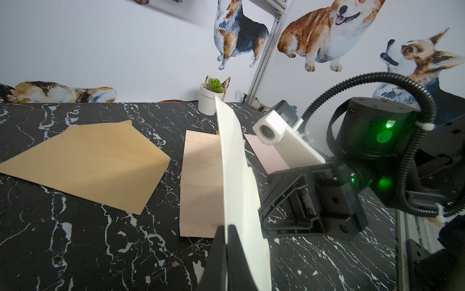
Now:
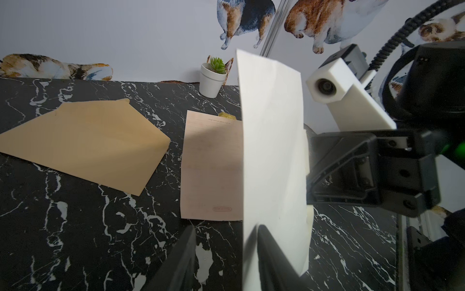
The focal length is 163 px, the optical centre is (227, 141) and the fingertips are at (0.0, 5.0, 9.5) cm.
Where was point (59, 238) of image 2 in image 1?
[64, 259]
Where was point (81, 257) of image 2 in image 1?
[84, 278]
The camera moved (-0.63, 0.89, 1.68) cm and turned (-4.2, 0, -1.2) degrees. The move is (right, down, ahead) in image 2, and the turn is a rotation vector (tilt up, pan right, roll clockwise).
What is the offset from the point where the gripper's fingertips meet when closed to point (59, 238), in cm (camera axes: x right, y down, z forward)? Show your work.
Same point in image 1: (64, 259)
Lens distortion: small, but non-square pixels can throw off triangulation
Depth ≈ 17.7 cm
Right of the camera ≈ -18.3 cm
Down from the camera ≈ 10.0 cm
Offset = (right, down, depth) − fingertips = (-18.3, 10.0, 17.7) − (0.0, 5.0, 9.5) = (-18.3, 5.0, 8.2) cm
Is that point where the fingertips would close? no
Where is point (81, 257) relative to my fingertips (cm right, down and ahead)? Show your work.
Same point in image 1: (84, 278)
Lens distortion: small
With the camera's turn undone = (84, 278) rotated by (4.2, 0, 1.2) degrees = (89, 256)
Parallax in x = 89 − 81 = 8 px, too small to triangulate
Depth ≈ 17.2 cm
Right of the camera ≈ -15.5 cm
Down from the camera ≈ 11.5 cm
Offset = (right, down, depth) − fingertips = (-15.5, 11.5, 17.2) − (0.0, 5.0, 9.5) = (-15.5, 6.5, 7.7) cm
Is that point where the fingertips would close? no
